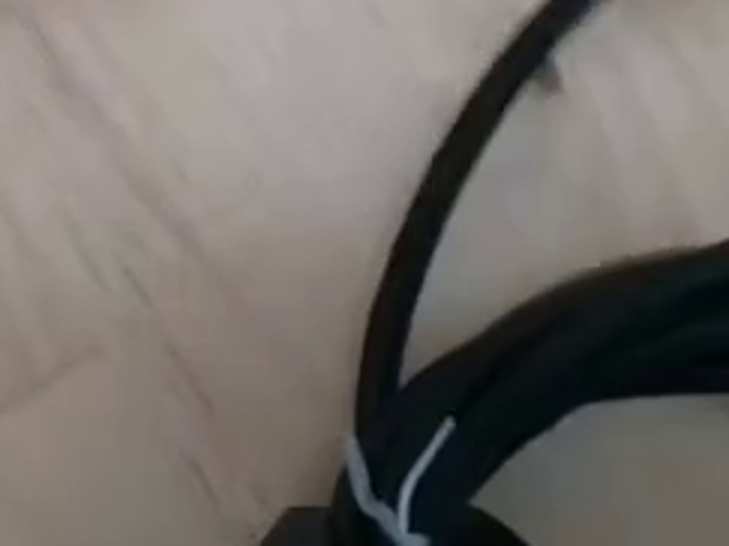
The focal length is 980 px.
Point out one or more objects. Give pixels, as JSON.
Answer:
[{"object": "white tie", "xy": [397, 511]}]

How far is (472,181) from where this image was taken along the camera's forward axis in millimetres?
115

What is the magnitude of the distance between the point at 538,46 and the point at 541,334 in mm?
34

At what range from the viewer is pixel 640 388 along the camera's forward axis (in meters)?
0.108

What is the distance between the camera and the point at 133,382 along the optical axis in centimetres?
10.7

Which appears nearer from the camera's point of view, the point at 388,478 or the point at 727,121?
the point at 388,478

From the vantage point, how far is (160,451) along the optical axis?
107mm

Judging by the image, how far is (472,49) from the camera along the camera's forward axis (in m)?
0.116

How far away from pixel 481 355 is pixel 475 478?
13mm

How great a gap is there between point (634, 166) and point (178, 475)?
0.210 feet

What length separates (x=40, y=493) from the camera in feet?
0.343

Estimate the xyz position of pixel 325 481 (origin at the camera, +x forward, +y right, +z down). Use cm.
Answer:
(11.0, -0.5, 2.4)

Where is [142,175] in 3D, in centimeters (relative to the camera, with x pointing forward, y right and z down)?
(10.9, -2.5, -1.1)

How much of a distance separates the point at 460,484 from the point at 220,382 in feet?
0.097

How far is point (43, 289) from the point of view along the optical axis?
4.17 inches

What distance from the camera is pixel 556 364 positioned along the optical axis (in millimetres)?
102
